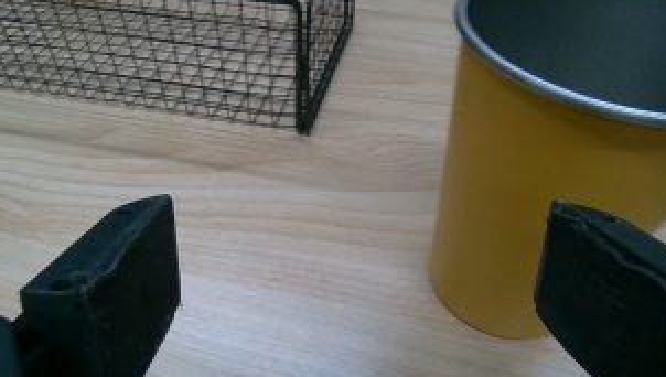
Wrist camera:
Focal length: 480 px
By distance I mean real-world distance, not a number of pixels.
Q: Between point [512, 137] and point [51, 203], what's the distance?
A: Estimated: 0.213 m.
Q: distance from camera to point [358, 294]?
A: Its depth is about 0.198 m.
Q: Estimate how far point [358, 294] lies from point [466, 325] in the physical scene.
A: Approximately 0.044 m.
